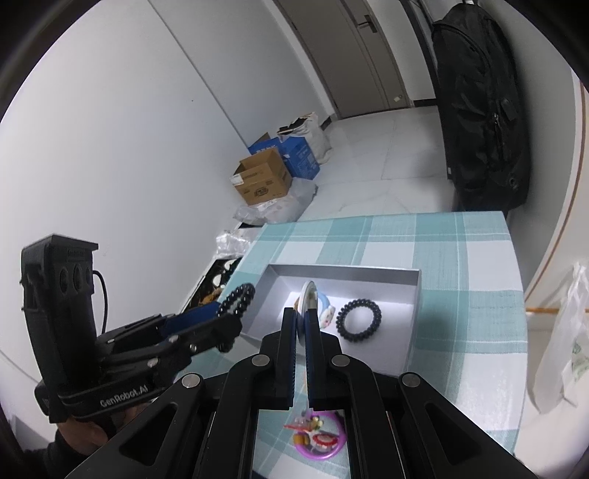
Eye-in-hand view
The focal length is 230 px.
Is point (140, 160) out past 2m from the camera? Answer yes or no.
no
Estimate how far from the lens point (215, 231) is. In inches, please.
Around 46in.
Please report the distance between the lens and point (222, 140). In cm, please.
Roughly 114cm.
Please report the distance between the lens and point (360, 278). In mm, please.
228mm or so.
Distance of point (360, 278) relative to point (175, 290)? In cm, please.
Roughly 104cm.
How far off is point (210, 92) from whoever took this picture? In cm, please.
I'd say 100cm.
